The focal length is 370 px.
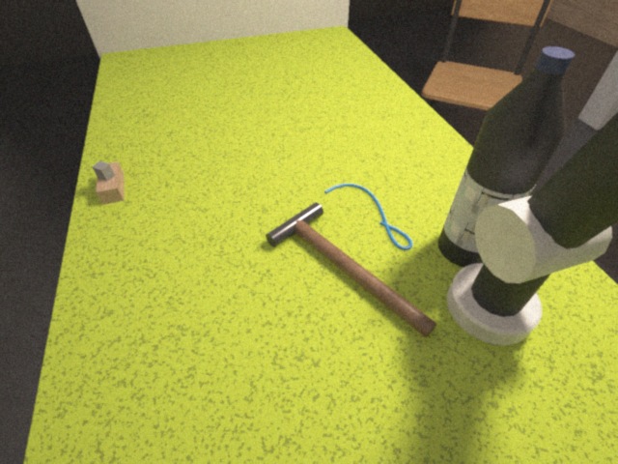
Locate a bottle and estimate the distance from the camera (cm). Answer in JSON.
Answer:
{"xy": [508, 153], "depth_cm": 42.6}

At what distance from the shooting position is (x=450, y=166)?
0.753 meters

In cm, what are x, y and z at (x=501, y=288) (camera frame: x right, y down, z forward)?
(23.5, 6.9, 44.7)

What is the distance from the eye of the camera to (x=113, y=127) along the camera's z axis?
0.861 m

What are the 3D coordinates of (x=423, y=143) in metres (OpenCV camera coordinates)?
(0.253, -0.196, 0.810)

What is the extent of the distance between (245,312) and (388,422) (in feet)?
0.768

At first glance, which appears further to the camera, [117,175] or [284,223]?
[117,175]

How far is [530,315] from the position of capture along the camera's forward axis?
1.578 feet

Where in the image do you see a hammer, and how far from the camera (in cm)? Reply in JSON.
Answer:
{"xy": [350, 267], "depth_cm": 55.0}

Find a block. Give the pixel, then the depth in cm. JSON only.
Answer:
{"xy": [103, 171], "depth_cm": 66.4}

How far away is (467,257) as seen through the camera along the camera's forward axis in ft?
1.838

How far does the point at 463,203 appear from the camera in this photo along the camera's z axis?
1.687 ft

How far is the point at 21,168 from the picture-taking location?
2144 millimetres

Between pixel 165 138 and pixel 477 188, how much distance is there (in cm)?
66.4

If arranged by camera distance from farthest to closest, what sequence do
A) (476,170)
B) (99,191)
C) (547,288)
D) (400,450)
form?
(99,191) → (547,288) → (476,170) → (400,450)

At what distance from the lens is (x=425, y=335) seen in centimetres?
48.5

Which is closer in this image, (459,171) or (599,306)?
(599,306)

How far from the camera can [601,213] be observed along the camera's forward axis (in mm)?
316

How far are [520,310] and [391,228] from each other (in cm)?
22.9

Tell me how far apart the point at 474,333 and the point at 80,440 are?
49.7cm
